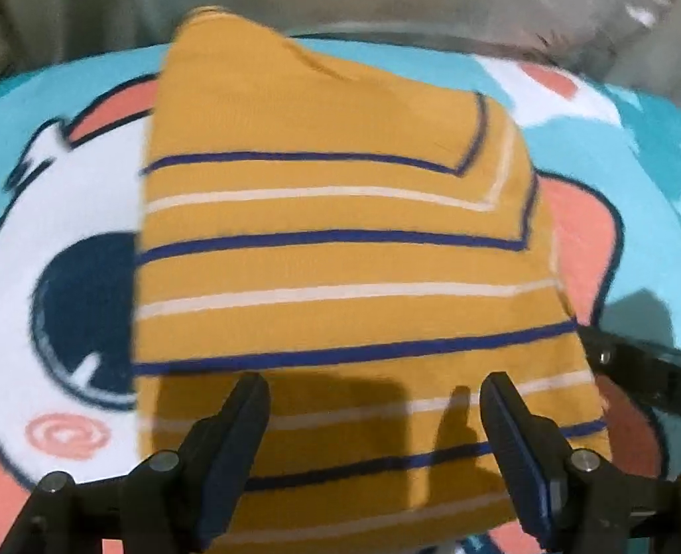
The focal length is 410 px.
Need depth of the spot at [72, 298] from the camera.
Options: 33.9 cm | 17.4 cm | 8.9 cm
17.4 cm
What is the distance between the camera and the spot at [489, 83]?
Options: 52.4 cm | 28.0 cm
28.0 cm
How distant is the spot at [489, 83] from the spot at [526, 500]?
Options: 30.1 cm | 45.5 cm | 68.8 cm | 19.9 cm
30.1 cm
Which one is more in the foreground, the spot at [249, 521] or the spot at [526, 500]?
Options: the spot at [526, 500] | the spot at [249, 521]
the spot at [526, 500]
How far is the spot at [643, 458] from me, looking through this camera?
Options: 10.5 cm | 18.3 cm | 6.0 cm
18.3 cm
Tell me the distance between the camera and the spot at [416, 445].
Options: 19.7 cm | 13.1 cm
13.1 cm
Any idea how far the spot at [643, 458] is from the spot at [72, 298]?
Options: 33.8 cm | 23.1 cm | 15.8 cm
33.8 cm
